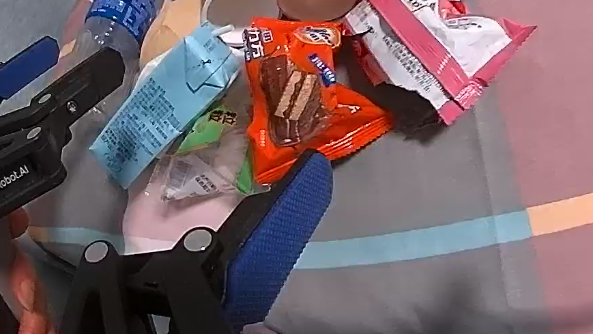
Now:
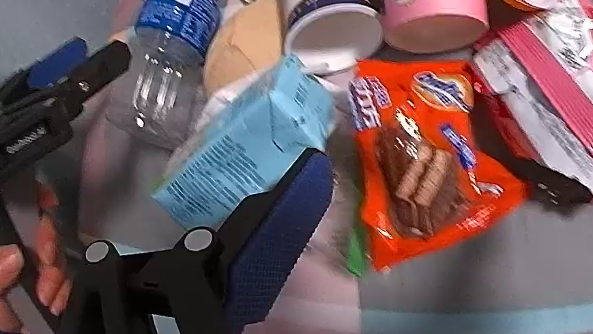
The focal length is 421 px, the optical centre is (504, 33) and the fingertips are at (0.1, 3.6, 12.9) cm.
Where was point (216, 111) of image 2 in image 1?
[147, 77]
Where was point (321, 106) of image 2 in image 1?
[226, 57]
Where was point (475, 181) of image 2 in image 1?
[338, 99]
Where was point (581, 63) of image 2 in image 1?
[422, 3]
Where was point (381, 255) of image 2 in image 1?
[261, 166]
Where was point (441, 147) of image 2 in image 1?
[309, 72]
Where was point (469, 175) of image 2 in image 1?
[330, 91]
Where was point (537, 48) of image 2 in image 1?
out of view
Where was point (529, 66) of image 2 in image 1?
[382, 10]
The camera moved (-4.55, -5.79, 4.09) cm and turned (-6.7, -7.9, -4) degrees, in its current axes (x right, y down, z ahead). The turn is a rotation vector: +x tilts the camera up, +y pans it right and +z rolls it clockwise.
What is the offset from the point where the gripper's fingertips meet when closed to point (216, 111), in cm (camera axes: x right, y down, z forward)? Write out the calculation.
Match in image 1: (147, 77)
Lens distortion: too large to triangulate
Depth ≈ 20.4 cm
Right of the camera ≈ -17.1 cm
Down from the camera ≈ 4.6 cm
From the fingertips = (right, down, depth) - fingertips = (-17.1, 4.6, 20.4) - (0.1, 3.6, 12.9) = (-17.2, 1.0, 7.5) cm
If I closed now, would that point be between the fingertips? no
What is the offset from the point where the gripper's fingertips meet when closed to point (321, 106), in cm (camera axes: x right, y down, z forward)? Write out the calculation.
Match in image 1: (226, 57)
Lens distortion: large, but it has little effect on this depth
Corrected for the turn = (226, 57) rotated by (6.7, 7.9, 4) degrees = (303, -8)
Disparity in y = -8 - 106 = -114 px
Pixels from centre = -8 - 33 = -41 px
Depth = (focal length · move down - pixels from centre · move ahead) / disparity = (421 · (-5.79) - (-41) · 4.09) / (-114) = (-2437.59 - (-167.69)) / (-114) = -2269.9 / (-114) = 19.9 cm
Right of the camera ≈ -9.4 cm
Down from the camera ≈ 3.7 cm
From the fingertips = (right, down, depth) - fingertips = (-9.4, 3.7, 19.9) - (0.1, 3.6, 12.9) = (-9.5, 0.1, 7.0) cm
If I closed now, would that point be between the fingertips? no
